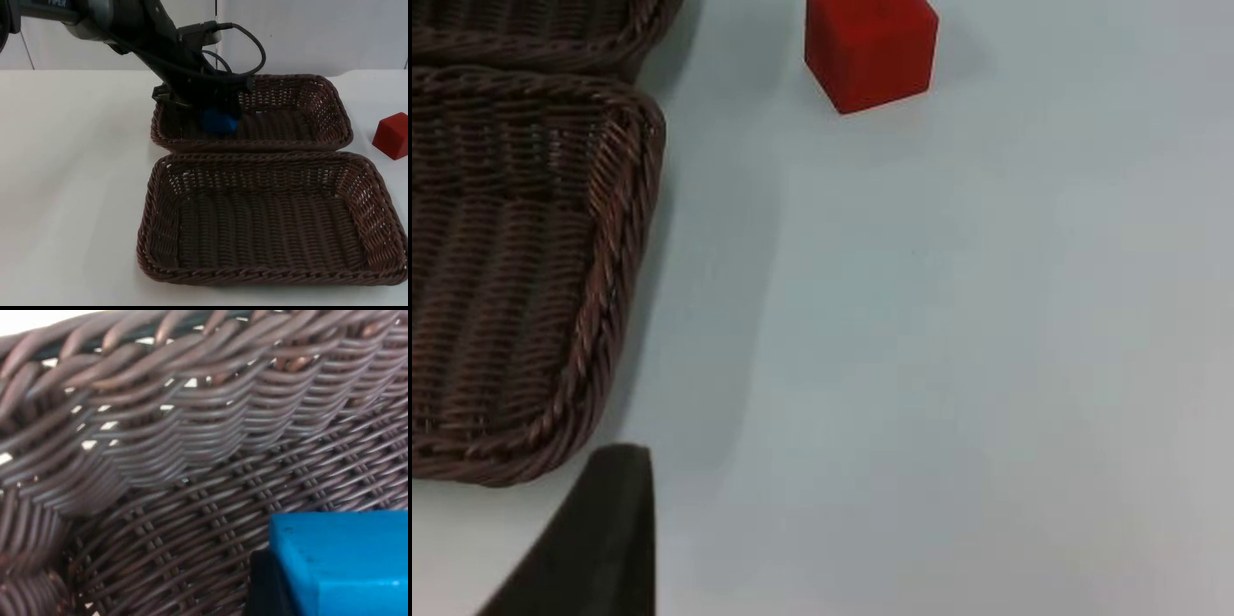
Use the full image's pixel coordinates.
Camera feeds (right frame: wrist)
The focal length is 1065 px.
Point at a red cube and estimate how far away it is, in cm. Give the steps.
Position in the image: (870, 39)
Endpoints: (805, 56), (939, 19)
Span in the image = sqrt((939 - 805)**2 + (56 - 19)**2) = 139 px
Physical span ~ 7.2 cm
Depth = focal length * physical span / span in the image = 1065 * 7.2 / 139 = 55.2 cm
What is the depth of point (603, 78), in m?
0.490
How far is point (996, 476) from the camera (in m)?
0.409
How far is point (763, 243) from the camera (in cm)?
49.0
